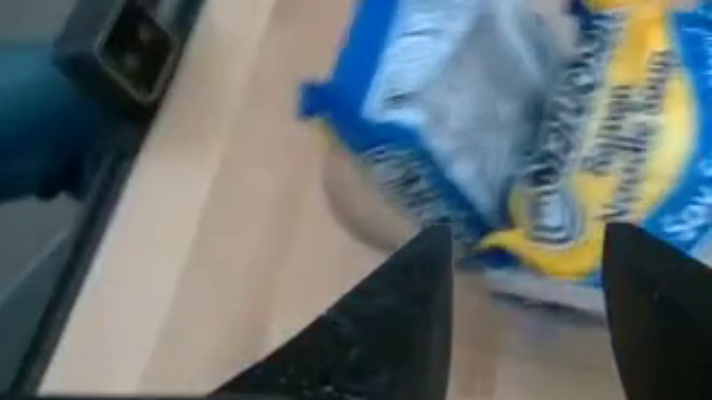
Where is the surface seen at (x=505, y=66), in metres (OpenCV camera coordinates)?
(0.047, -0.042, 0.217)

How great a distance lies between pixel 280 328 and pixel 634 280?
22.0cm

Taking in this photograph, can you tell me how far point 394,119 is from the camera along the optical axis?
0.596 ft

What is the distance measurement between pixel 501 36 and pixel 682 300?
0.151 m

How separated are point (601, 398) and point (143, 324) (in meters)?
0.186

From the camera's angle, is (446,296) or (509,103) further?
(509,103)

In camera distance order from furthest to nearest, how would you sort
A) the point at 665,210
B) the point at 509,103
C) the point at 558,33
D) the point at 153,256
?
1. the point at 153,256
2. the point at 558,33
3. the point at 509,103
4. the point at 665,210

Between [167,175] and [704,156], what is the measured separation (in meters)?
0.241

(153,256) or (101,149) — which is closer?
(153,256)

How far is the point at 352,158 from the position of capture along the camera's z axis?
185 mm

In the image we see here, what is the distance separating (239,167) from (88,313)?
87 millimetres

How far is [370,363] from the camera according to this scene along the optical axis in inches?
2.60

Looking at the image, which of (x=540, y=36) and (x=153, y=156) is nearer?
(x=540, y=36)

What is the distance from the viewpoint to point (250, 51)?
0.372 m

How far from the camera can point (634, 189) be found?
0.672 feet

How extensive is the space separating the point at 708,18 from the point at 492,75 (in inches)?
3.44

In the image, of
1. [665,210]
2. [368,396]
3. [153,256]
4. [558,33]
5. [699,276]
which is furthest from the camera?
[153,256]

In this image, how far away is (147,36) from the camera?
35.6cm

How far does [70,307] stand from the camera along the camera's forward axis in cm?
32.7

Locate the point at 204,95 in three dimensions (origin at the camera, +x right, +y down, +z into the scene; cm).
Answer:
(-7.5, -5.3, 36.6)

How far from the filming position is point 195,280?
31.5cm

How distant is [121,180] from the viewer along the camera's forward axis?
1.162 ft

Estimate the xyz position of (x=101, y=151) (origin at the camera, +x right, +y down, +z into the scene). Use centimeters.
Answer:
(-12.4, -2.5, 36.8)
